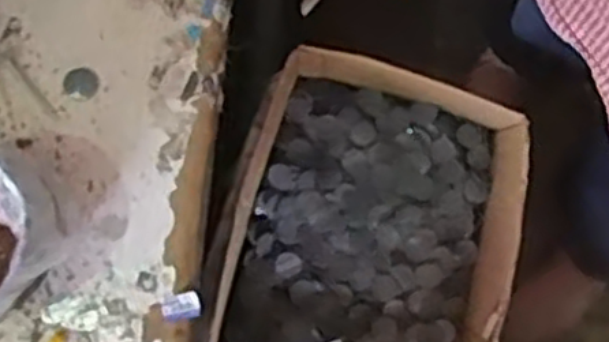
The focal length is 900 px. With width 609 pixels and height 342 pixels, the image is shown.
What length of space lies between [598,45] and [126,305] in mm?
490

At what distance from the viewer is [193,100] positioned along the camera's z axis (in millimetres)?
861

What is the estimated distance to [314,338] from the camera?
42.97 inches

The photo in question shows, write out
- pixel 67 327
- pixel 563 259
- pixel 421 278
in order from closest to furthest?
pixel 67 327 → pixel 421 278 → pixel 563 259

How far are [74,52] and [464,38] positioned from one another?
724 mm

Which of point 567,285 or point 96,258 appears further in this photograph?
point 567,285

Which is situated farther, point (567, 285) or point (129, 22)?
point (567, 285)

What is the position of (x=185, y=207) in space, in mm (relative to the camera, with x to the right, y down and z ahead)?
(-110, 33, 848)

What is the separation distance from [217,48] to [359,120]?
0.996ft

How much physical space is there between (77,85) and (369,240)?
41.8 centimetres

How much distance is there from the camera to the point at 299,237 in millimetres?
1106

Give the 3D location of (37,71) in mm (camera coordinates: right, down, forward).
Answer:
(-253, -96, 874)

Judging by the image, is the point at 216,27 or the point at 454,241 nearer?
the point at 216,27

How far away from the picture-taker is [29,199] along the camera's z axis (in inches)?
29.68

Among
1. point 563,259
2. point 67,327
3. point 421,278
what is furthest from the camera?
point 563,259

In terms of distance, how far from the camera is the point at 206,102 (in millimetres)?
863

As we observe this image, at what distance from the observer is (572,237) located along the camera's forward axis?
1.234 metres

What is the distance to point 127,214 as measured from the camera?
2.785ft

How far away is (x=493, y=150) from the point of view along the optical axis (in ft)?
3.707

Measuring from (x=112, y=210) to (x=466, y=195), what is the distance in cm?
45.5

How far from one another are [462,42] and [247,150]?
429mm

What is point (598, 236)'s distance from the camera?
4.052 feet

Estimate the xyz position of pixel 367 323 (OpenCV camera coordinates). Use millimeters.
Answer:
(78, 184, 1103)
